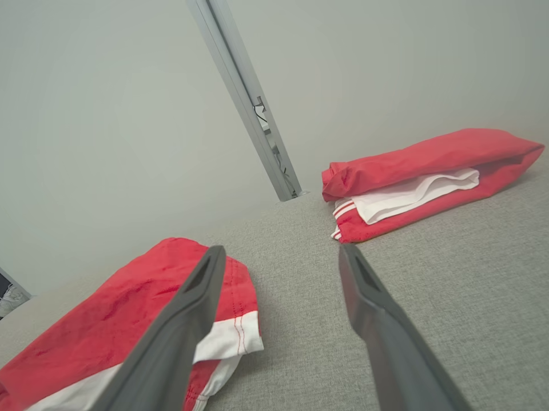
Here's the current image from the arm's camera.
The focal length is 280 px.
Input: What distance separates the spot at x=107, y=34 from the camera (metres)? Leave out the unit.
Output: 0.640
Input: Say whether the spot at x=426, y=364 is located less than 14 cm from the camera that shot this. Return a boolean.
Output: True
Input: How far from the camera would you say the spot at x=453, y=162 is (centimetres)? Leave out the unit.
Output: 27.9
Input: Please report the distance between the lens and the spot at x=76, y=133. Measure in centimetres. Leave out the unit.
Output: 72.7
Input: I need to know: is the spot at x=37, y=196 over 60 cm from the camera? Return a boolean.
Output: True
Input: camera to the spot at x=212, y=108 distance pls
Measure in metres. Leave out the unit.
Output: 0.693
